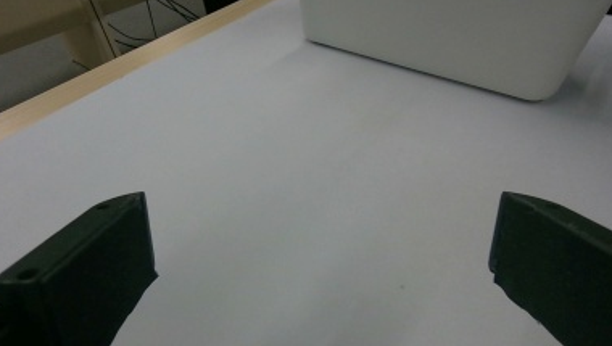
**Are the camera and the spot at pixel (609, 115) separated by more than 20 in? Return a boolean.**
False

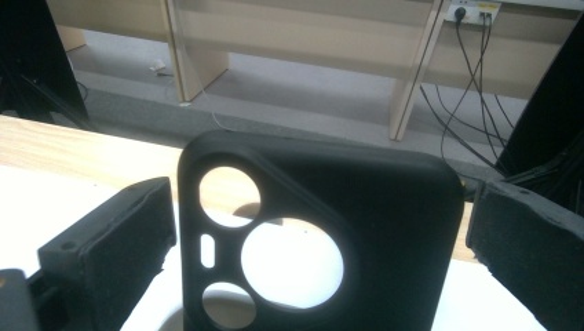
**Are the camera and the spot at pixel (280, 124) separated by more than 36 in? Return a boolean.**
True

